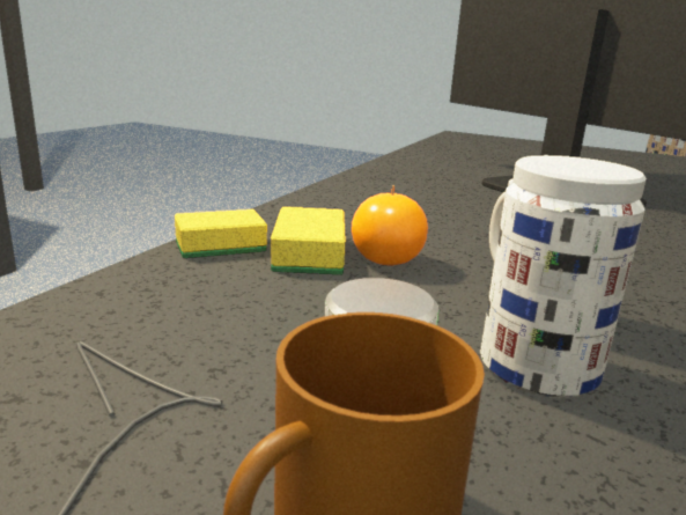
As far as I can tell, the sponge seen at (308, 241) is 0.54 m from the camera.
The Euclidean distance from the sponge seen at (308, 241) to the spot at pixel (294, 340) measures 0.29 m.
The estimated distance from the spot at pixel (359, 405) to the monitor seen at (590, 57) is 0.73 m.
In camera coordinates, the monitor seen at (590, 57) has a depth of 0.82 m.
The spot at pixel (610, 211) appears at a camera distance of 0.32 m.
When the spot at pixel (590, 279) and the spot at pixel (607, 87) are compared by distance to the camera, the closer is the spot at pixel (590, 279).
As far as I can tell, the spot at pixel (359, 405) is 0.30 m from the camera.
